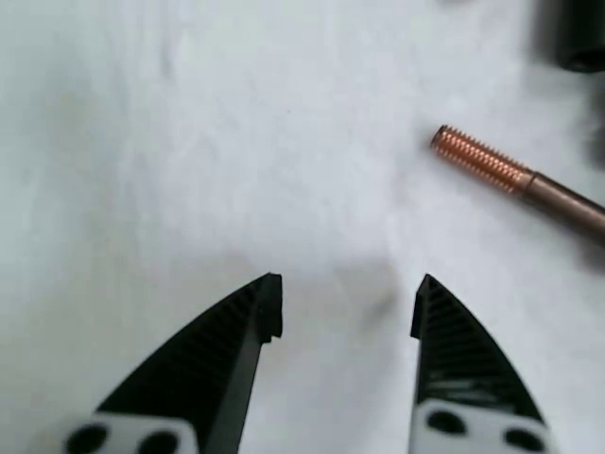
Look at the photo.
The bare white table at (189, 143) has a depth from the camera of 145 mm.
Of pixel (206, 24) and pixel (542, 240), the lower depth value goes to pixel (542, 240).
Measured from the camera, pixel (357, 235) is 135 mm away.
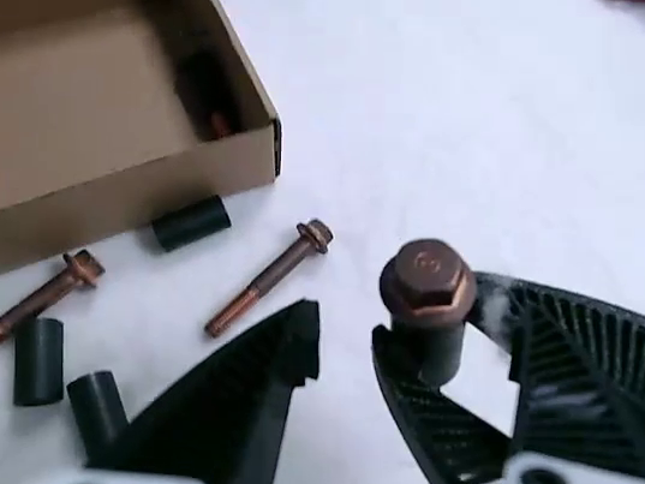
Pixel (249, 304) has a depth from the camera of 252 mm.
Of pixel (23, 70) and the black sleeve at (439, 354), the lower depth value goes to the black sleeve at (439, 354).
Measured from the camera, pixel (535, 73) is 332 mm away.
